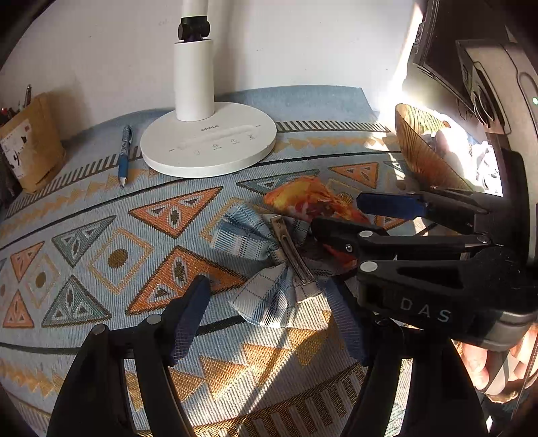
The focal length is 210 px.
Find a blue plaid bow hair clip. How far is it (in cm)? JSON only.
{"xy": [268, 299], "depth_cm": 11.2}
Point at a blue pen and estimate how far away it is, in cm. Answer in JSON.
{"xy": [127, 132], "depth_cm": 21.1}
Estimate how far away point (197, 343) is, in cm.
10.2
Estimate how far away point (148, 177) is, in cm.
17.5
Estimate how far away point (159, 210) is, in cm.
15.4
